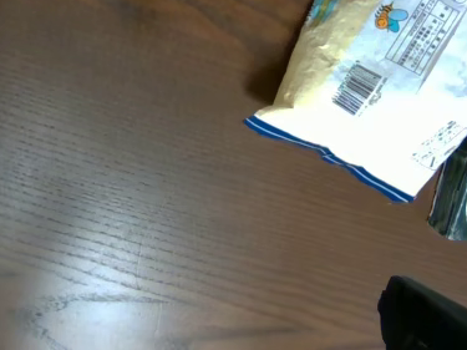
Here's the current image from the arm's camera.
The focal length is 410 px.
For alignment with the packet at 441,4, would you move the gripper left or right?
right

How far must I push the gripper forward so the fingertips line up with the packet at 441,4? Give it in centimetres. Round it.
15 cm

